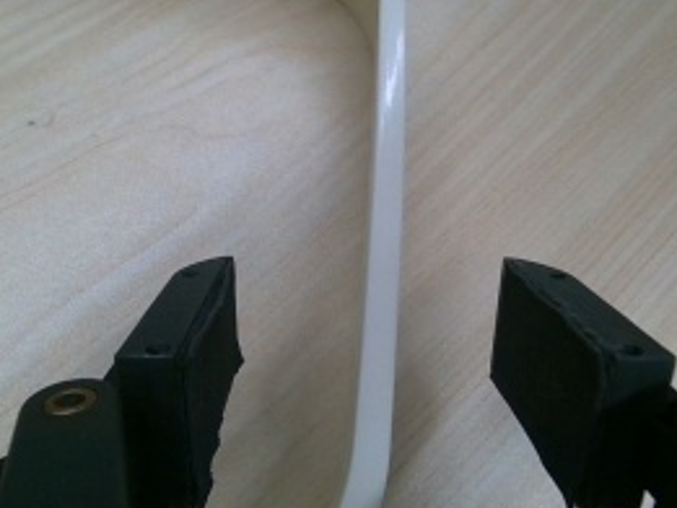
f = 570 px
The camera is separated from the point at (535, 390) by 9 cm.
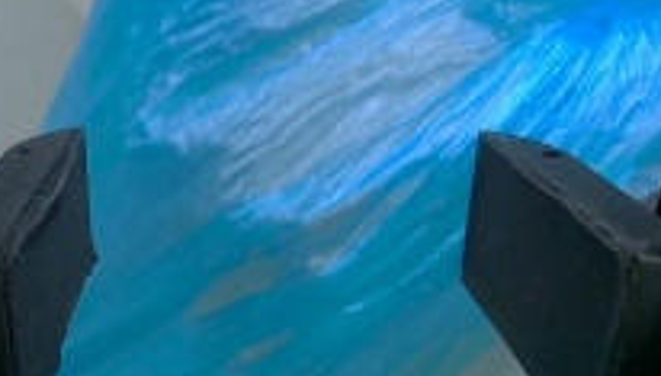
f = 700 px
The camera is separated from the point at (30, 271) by 7 cm.
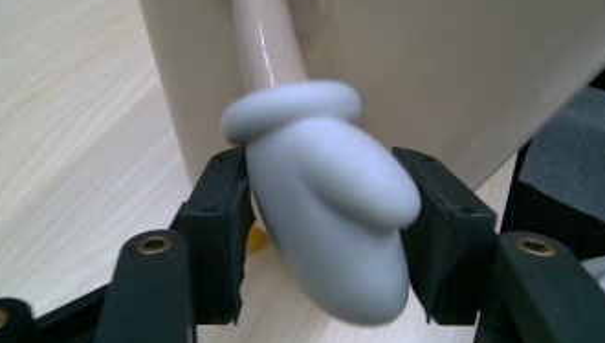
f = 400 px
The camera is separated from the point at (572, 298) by 6 cm.
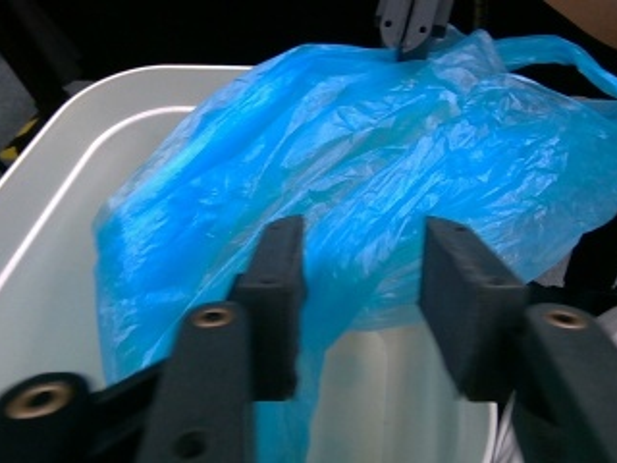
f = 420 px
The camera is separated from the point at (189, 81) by 20 cm.
